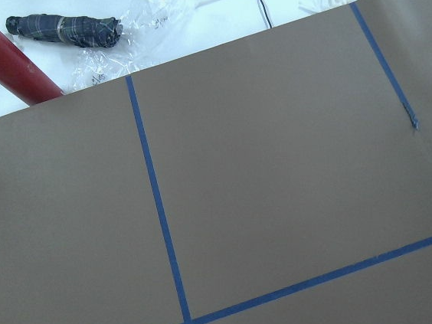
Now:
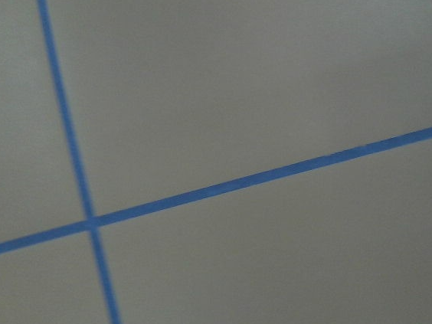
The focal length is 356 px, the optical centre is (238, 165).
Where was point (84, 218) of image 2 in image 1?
[182, 321]
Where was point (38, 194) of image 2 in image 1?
[146, 306]
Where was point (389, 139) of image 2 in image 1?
[383, 254]
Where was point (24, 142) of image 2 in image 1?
[134, 268]
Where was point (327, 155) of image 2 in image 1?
[344, 267]
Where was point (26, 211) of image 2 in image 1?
[138, 319]
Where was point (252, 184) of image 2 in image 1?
[296, 290]
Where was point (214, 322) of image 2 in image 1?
out of view
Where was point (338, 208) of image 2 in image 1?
[355, 304]
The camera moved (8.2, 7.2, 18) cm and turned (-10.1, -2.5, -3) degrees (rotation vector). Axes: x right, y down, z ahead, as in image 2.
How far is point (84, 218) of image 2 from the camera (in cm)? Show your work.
Same point in image 1: (182, 321)
Lens distortion: small
Corrected for the turn = (182, 321) rotated by (10.1, 2.5, 3) degrees = (195, 248)
Parallax in x = 195 − 84 = 111 px
Pixels from centre = 195 − 238 = -43 px
Depth = (focal length × move right − pixels from centre × move ahead) ÷ parallax = (356 × 8.2 − (-43) × 18) ÷ 111 = (2919.2 − (-774)) ÷ 111 = 3693.2 ÷ 111 = 33.3 cm
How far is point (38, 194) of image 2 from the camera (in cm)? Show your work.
Same point in image 1: (146, 306)
Lens distortion: small
Corrected for the turn = (146, 306) rotated by (10.1, 2.5, 3) degrees = (161, 232)
Parallax in x = 161 − 38 = 123 px
Pixels from centre = 161 − 238 = -77 px
Depth = (focal length × move right − pixels from centre × move ahead) ÷ parallax = (356 × 8.2 − (-77) × 18) ÷ 123 = (2919.2 − (-1386)) ÷ 123 = 4305.2 ÷ 123 = 35.0 cm
